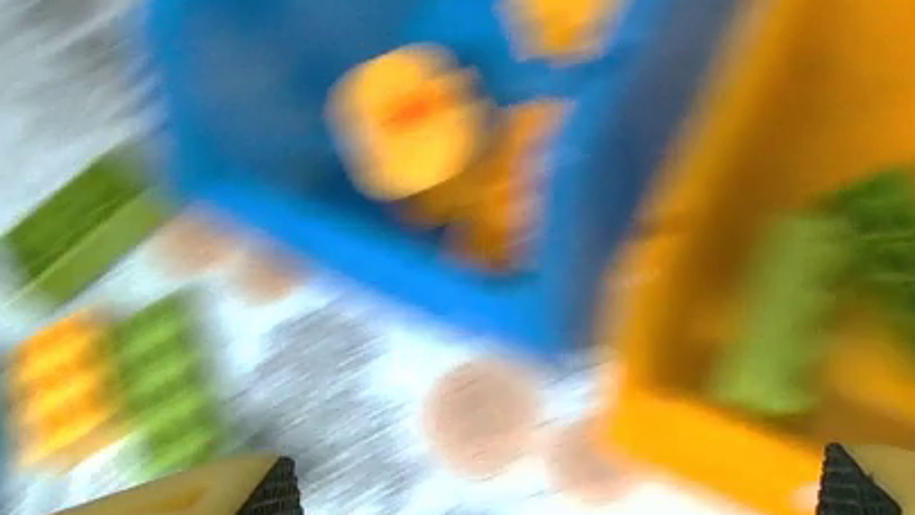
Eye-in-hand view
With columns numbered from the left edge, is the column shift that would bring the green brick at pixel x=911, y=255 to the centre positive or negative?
Negative.
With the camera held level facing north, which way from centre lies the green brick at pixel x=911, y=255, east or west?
East.
